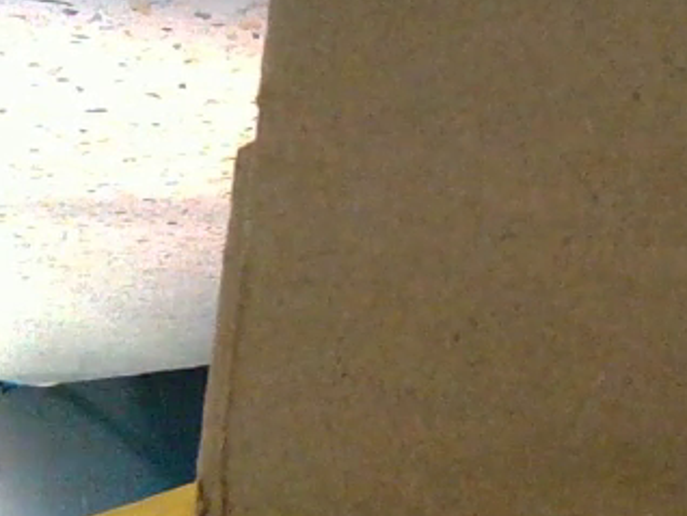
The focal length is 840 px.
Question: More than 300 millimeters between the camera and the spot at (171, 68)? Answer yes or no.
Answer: No

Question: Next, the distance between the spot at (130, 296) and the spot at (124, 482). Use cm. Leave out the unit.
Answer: 49.3

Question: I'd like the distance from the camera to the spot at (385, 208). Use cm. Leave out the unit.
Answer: 6.1

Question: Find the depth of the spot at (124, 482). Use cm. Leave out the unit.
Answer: 85.8

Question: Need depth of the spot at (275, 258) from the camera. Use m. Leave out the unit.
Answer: 0.062

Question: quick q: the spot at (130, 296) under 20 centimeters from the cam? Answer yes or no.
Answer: No

